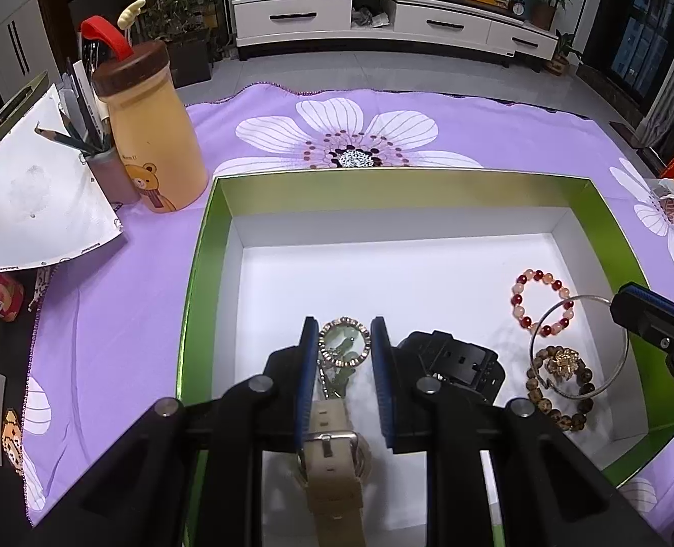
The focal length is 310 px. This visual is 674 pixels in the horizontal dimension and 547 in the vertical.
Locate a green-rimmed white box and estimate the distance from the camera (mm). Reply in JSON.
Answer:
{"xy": [201, 280], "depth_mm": 142}

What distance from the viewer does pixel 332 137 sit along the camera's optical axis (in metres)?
0.299

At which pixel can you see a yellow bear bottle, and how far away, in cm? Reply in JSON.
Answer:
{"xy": [156, 143], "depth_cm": 19.1}

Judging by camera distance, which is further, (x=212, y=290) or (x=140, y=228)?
(x=140, y=228)

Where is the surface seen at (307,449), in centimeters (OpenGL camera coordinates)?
(-1.2, -7.1, -11.0)

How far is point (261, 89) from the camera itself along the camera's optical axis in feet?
1.065

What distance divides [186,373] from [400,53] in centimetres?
188.2

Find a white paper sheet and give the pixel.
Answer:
(34, 199)

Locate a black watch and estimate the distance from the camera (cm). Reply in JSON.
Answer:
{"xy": [449, 361], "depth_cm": 12.9}

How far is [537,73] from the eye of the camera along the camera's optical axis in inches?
60.45

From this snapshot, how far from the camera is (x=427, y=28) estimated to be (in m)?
1.259

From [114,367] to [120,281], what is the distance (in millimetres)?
72

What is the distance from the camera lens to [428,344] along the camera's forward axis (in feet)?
0.459

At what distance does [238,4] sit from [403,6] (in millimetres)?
851

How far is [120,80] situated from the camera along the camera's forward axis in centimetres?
13.8

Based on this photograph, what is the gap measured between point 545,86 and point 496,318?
2.146 metres

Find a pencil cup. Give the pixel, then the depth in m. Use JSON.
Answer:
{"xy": [110, 174], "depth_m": 0.210}

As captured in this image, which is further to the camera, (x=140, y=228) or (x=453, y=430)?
(x=140, y=228)

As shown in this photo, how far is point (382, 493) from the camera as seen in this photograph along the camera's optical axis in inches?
5.77

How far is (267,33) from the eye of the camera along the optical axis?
121.2 centimetres

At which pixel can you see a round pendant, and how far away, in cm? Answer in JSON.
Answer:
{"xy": [343, 343], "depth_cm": 18.3}

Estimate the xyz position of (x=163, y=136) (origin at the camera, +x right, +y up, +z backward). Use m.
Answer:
(-0.132, 0.100, -0.191)

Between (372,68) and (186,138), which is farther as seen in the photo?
(372,68)
